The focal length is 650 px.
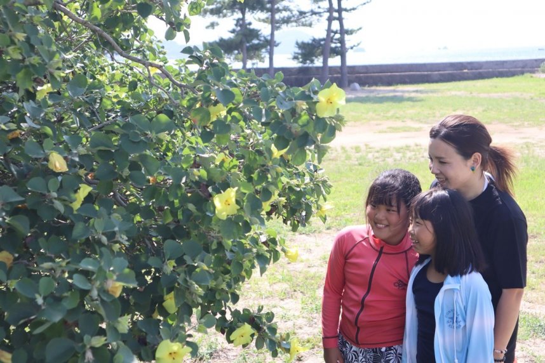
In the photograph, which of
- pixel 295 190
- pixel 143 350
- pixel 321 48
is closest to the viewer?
pixel 143 350

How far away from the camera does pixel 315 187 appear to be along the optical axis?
2.16 meters

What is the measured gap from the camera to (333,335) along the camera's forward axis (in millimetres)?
2291

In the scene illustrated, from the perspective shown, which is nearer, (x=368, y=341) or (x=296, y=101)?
(x=296, y=101)

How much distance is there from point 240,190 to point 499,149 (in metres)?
1.01

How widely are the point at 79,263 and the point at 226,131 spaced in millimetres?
507

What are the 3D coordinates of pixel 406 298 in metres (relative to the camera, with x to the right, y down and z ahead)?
(0.43, 0.37, 2.07)

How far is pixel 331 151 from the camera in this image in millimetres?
10844

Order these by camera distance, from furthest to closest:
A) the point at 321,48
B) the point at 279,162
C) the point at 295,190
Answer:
the point at 321,48 > the point at 295,190 > the point at 279,162

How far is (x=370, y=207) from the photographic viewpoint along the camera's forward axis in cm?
218

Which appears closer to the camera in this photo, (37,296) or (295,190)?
(37,296)

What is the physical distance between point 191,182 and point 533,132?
11623mm

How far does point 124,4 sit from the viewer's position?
2.02 metres

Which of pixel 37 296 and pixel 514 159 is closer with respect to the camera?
pixel 37 296

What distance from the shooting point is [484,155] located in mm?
2072

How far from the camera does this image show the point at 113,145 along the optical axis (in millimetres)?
1532

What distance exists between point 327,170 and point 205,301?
728 centimetres

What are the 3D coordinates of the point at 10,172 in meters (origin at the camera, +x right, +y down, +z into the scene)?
(-0.69, -0.02, 1.71)

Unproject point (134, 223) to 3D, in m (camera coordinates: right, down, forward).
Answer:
(-0.37, 0.11, 1.73)

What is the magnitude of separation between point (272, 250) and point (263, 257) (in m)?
0.19

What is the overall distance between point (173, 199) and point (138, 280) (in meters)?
0.21

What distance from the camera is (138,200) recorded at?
1845 mm

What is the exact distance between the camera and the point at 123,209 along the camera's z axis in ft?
5.13
